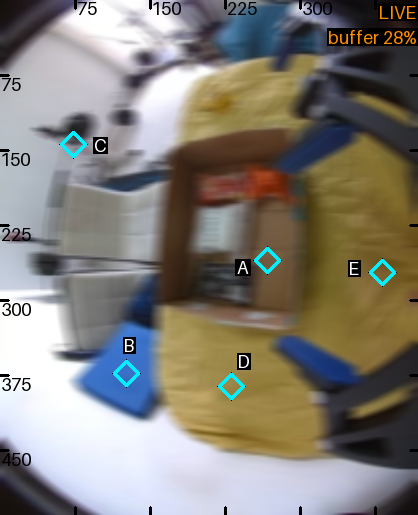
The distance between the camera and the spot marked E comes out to 29.1 centimetres.
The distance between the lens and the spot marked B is 55.2 centimetres.
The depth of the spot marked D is 40.3 centimetres.
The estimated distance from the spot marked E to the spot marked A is 24.9 centimetres.
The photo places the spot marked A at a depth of 38.7 centimetres.
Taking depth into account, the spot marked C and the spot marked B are 193.6 centimetres apart.
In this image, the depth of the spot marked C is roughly 126.4 centimetres.
